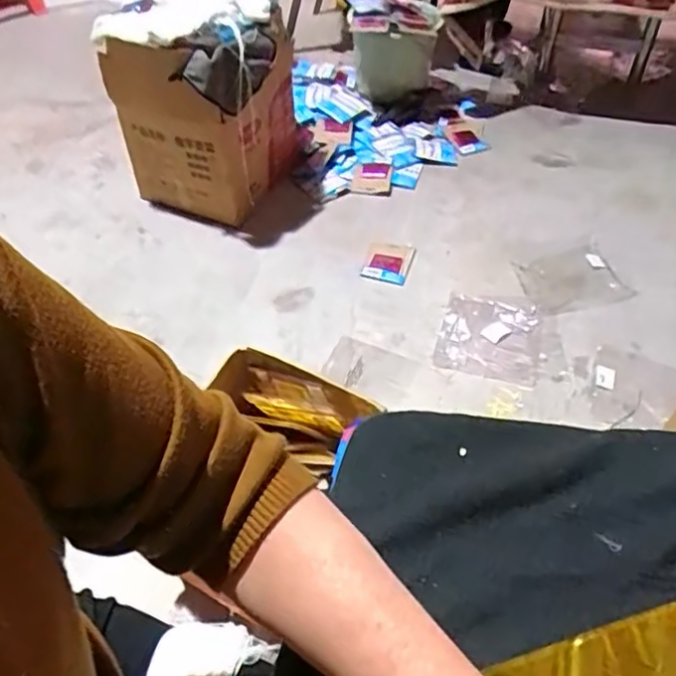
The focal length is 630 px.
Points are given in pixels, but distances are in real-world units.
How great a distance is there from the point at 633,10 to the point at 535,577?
2.034 m

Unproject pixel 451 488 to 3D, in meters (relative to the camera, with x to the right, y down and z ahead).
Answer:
(0.079, 0.105, 0.436)

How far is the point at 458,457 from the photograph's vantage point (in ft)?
1.480

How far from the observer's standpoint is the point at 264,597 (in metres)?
0.334

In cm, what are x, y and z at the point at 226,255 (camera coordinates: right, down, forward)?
(-29.8, -21.8, 166.6)

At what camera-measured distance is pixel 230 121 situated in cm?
151.2

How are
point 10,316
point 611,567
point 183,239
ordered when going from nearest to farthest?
point 10,316
point 611,567
point 183,239

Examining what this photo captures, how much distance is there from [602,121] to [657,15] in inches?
13.69

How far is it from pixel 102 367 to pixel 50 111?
6.409 feet

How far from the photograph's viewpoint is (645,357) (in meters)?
1.467

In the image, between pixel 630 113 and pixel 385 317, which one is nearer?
pixel 385 317

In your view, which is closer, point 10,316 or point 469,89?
point 10,316

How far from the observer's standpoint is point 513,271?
1.607m

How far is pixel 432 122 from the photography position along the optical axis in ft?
6.893

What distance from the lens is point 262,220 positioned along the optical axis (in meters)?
1.802

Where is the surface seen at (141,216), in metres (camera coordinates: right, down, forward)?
(-0.560, -0.347, 1.785)

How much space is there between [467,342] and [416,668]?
1186 millimetres

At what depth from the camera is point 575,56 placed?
86.62 inches

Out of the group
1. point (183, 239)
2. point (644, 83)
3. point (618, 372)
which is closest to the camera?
point (618, 372)

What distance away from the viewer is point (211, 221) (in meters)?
1.763

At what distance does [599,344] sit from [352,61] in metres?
1.411

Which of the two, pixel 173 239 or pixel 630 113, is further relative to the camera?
pixel 630 113

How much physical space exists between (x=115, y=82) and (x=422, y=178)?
2.921 feet
